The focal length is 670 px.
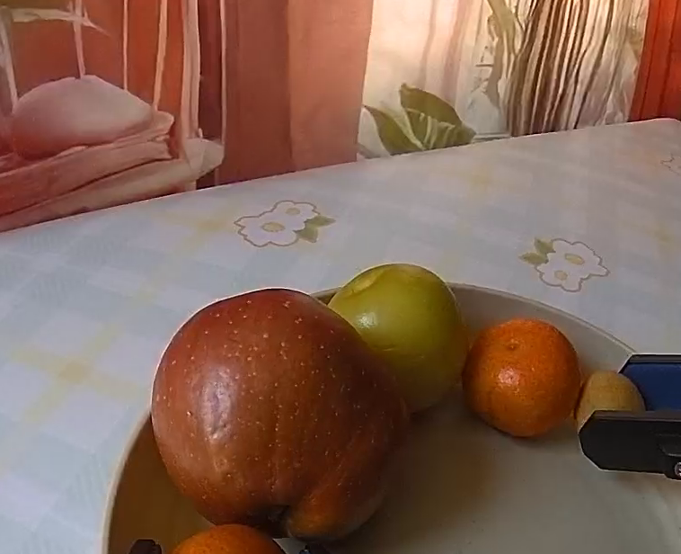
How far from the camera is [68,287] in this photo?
26.6cm

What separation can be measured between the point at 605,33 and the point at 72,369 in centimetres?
51.6

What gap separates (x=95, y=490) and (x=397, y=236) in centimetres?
18.3

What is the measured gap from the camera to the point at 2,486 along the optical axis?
184mm

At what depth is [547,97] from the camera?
55.9 cm

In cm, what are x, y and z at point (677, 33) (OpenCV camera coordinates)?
(33.8, -25.1, 57.6)

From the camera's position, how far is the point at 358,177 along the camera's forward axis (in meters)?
0.361

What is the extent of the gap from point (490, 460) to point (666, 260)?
0.618 feet

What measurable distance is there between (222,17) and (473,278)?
23.2cm

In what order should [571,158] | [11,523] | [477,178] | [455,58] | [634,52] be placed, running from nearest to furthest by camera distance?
[11,523] < [477,178] < [571,158] < [455,58] < [634,52]

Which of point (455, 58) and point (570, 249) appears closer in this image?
point (570, 249)

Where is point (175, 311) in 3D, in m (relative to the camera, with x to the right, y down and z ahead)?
(-0.065, 0.013, 0.259)

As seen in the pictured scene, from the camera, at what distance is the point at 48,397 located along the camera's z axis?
216 millimetres

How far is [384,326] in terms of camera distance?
197mm

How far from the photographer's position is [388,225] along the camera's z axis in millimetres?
323

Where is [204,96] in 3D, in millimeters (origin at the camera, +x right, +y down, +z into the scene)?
(-85, -120, 423)

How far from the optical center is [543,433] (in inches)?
8.33

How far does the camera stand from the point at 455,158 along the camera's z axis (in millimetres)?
396

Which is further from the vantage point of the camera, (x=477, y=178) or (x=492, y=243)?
(x=477, y=178)

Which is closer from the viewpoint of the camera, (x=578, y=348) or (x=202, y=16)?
(x=578, y=348)

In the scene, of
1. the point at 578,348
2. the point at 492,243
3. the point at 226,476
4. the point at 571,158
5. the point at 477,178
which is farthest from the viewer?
the point at 571,158

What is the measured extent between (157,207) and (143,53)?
0.122 meters

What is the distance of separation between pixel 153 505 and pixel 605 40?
0.545 m
